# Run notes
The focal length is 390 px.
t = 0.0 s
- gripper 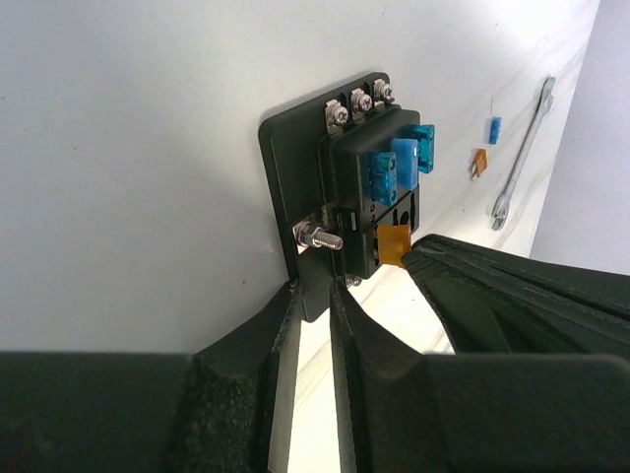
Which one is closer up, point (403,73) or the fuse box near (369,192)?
fuse box near (369,192)
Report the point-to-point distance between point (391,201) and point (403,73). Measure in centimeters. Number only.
7.2
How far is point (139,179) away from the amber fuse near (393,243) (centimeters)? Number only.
8.9
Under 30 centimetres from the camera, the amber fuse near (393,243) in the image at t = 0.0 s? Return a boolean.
true
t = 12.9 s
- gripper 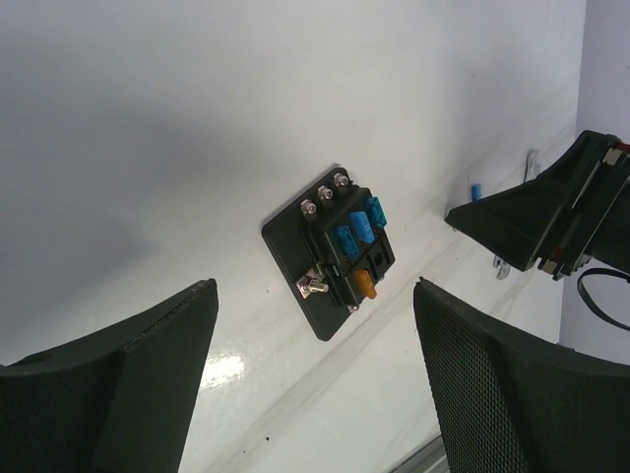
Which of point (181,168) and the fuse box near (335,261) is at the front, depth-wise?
point (181,168)
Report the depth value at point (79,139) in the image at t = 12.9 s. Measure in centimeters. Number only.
14.1
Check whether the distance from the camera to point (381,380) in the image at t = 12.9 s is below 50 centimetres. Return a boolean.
true
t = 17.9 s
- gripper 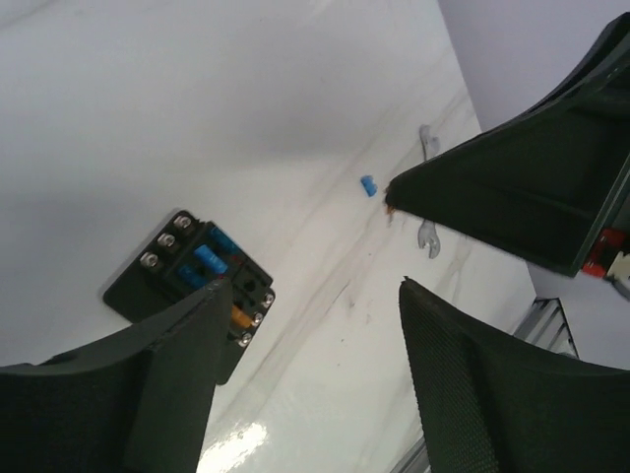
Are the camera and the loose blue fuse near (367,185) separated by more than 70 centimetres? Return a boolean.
false
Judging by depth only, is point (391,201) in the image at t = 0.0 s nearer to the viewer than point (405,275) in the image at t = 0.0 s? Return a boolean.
true
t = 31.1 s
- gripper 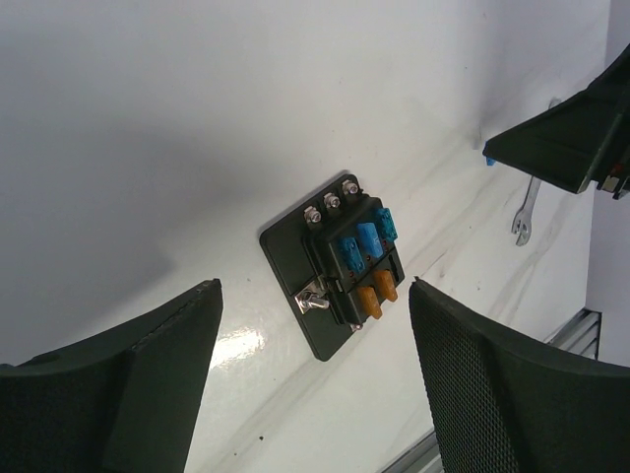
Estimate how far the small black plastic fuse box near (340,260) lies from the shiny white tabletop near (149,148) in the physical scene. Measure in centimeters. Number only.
9.3
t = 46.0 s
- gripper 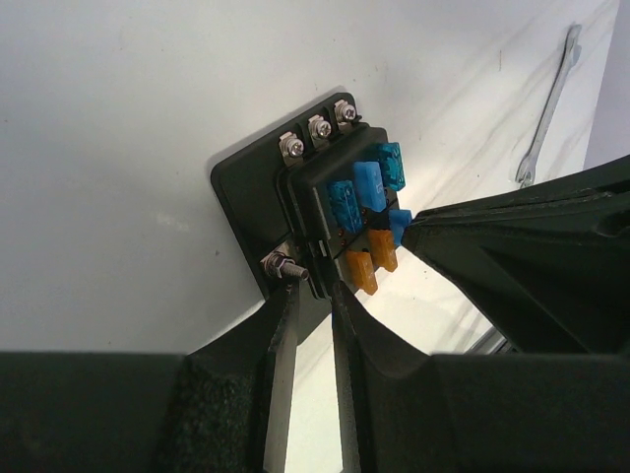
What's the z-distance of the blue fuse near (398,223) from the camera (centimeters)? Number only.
15.5
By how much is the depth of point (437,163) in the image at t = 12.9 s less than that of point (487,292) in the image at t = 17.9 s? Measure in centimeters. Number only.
15.8
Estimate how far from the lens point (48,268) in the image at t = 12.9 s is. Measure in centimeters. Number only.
13.6
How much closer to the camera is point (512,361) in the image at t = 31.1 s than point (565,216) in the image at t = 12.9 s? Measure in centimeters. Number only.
17.8
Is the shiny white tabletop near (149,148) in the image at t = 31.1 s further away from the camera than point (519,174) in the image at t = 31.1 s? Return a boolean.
false
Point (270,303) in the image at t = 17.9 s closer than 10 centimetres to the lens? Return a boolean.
false
